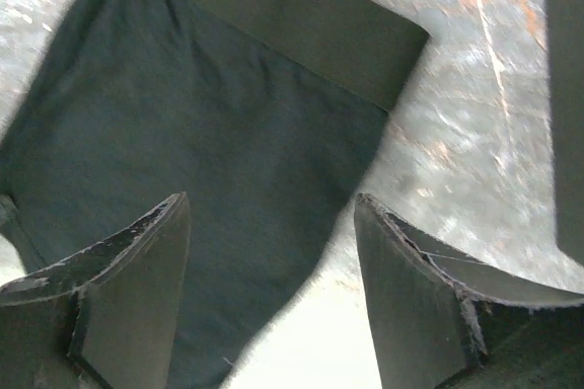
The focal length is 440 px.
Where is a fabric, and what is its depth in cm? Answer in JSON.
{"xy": [169, 108], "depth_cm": 23.6}
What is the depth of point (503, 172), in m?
0.21
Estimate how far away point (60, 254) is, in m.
0.26
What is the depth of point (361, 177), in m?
0.22
